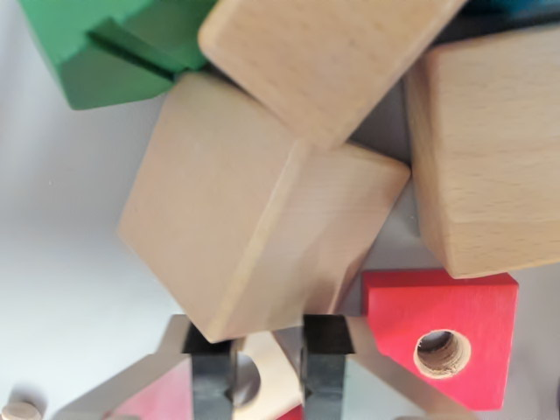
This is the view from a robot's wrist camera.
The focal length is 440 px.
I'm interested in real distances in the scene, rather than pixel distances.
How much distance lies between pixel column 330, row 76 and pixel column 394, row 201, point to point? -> approximately 4.5cm
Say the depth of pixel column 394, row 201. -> approximately 9.8cm
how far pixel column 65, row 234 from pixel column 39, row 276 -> approximately 1.4cm
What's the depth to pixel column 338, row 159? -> approximately 7.6cm
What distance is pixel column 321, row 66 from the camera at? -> approximately 6.0cm
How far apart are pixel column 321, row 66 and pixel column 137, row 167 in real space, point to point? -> approximately 5.9cm
